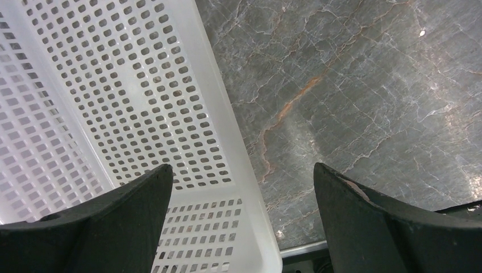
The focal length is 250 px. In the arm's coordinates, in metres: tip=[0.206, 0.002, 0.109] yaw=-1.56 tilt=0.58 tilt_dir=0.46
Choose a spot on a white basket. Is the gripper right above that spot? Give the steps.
White basket: pixel (116, 109)
Where the gripper would land: (241, 167)
Error right in the image ≈ -0.172 m
Error up in the image ≈ 0.003 m
Image right, in the arm's axes = (cos(yaw), sin(yaw)) = (cos(-1.56), sin(-1.56)) = (0.011, -1.000)
Image up, in the arm's axes = (-sin(yaw), cos(yaw)) = (1.000, 0.011)
Move = error right × image right + error up × image up = -0.172 × (0.011, -1.000) + 0.003 × (1.000, 0.011) = (0.001, 0.172) m
Target = tip + move = (0.206, 0.002) + (0.001, 0.172) = (0.207, 0.174) m
Length of the move = √(0.001² + 0.172²) = 0.172 m
Lined up (within 0.02 m)? 0.172 ≥ 0.02, so no
